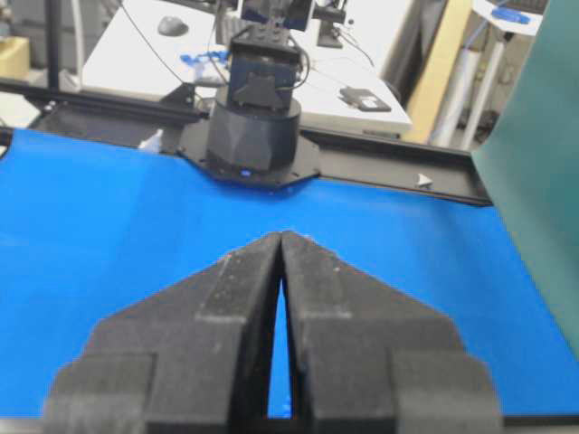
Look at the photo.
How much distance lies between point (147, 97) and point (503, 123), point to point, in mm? 587 millimeters
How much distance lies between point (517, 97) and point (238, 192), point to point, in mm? 374 millimeters
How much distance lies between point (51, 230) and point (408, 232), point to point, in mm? 416 millimeters
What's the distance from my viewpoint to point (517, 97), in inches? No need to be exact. 29 inches
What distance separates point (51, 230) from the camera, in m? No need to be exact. 0.61 meters
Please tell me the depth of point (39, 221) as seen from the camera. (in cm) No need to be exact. 62 centimeters
